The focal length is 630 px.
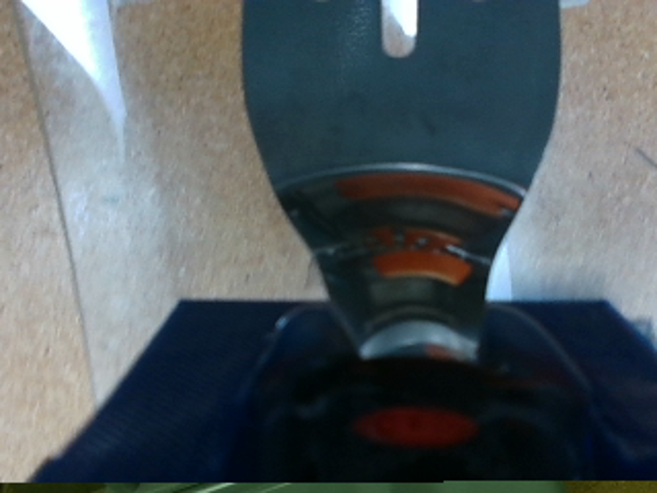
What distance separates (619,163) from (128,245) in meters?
0.205

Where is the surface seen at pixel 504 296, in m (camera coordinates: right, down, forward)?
(0.070, 0.022, 0.267)

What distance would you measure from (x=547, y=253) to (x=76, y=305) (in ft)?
0.644

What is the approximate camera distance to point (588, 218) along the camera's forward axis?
0.264m

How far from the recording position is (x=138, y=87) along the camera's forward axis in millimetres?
249

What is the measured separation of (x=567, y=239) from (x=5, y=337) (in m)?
0.237

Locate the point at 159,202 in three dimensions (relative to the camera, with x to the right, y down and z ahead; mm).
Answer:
(-73, -17, 255)

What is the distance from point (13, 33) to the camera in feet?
0.803

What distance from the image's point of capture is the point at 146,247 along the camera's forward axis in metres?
0.257

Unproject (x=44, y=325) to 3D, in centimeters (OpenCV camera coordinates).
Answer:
(-12.1, 3.3, 26.0)

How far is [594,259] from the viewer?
0.267m

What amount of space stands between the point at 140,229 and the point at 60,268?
36 mm

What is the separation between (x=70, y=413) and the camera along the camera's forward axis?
0.265 m

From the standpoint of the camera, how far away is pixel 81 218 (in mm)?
255

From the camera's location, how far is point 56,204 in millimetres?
254

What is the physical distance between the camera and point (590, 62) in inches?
10.09

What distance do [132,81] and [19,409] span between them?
14.4 centimetres

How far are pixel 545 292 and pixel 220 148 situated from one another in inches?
5.84
